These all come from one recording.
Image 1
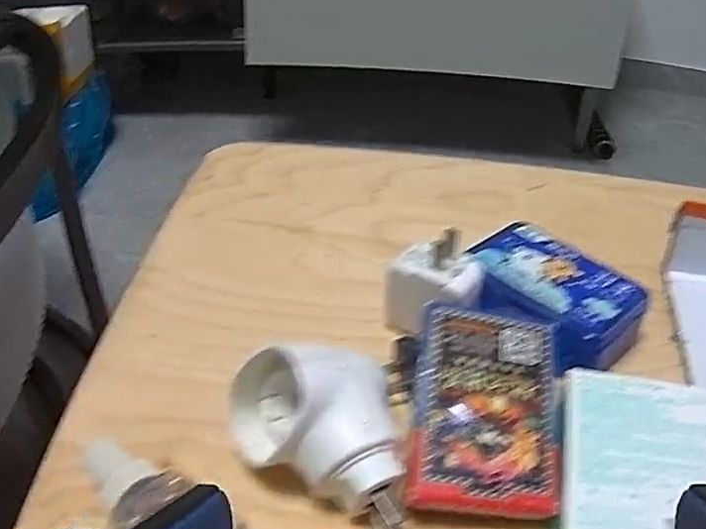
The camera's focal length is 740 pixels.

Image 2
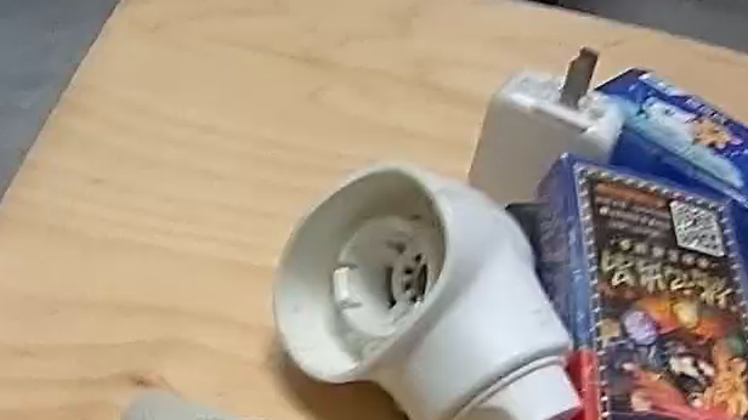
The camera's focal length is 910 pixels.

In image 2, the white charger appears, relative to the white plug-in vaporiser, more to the right.
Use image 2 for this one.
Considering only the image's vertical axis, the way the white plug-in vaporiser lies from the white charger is down.
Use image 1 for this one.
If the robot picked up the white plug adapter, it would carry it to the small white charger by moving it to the right in the frame.
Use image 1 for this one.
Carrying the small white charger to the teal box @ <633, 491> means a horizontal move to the right in the frame.
